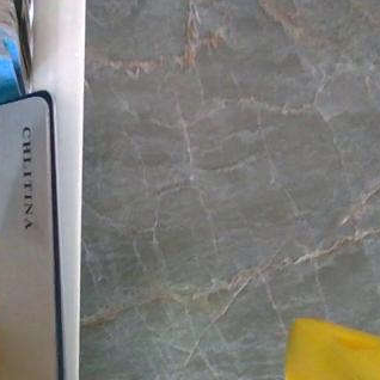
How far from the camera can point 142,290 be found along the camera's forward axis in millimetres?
129

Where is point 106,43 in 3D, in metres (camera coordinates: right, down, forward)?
(-0.022, -0.039, 0.121)

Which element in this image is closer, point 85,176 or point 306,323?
point 306,323

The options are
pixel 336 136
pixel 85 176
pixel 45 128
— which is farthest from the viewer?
pixel 336 136

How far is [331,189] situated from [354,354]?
0.070 m

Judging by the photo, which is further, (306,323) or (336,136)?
(336,136)

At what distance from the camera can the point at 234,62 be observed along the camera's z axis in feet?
0.433

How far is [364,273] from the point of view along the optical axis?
14.8 cm

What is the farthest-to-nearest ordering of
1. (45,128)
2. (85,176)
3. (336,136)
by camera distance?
(336,136)
(85,176)
(45,128)

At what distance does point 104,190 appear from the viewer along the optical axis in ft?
0.407

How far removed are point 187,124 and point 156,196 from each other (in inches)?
0.85

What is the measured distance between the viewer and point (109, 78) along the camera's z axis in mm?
122

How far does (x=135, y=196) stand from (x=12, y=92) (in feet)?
0.172

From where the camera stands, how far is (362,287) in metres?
0.148

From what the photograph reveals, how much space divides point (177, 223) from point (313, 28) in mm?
69

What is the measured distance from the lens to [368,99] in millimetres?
145

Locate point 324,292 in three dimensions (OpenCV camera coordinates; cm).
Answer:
(3.9, 3.0, 14.5)

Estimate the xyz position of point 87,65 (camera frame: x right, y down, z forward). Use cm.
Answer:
(-2.7, -3.3, 12.0)

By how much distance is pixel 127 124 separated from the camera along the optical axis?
0.409ft

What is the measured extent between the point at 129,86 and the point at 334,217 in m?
0.071

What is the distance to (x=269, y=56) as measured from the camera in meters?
0.135

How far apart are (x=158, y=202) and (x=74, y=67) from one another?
0.056m
